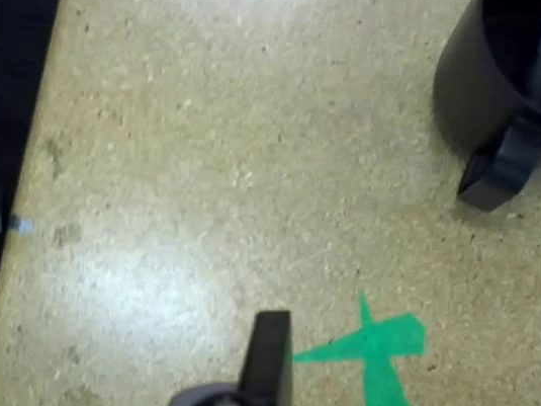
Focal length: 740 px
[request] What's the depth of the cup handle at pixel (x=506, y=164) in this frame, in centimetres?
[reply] 28.6 centimetres
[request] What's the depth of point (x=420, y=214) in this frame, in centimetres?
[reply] 36.9 centimetres
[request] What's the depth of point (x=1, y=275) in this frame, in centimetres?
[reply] 37.4 centimetres
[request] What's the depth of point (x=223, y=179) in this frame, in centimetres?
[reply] 37.9 centimetres
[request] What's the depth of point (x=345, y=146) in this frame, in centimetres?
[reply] 38.0 centimetres
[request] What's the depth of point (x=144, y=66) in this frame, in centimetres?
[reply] 39.2 centimetres
